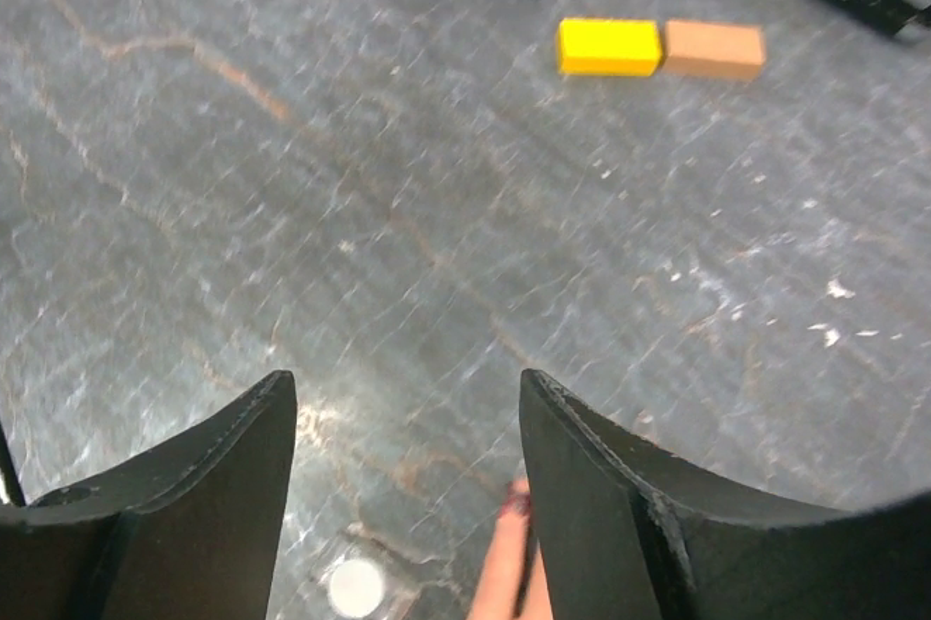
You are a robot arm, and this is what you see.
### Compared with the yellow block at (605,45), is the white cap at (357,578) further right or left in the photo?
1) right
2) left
2

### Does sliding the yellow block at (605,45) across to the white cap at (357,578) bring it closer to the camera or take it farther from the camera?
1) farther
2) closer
2

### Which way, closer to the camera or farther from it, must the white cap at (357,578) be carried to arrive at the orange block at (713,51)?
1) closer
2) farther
2

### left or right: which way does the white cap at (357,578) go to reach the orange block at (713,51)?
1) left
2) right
2

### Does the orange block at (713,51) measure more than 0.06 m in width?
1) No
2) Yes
1

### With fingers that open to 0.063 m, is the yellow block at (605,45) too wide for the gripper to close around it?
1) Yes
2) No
2

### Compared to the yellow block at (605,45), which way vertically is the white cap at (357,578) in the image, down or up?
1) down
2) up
1

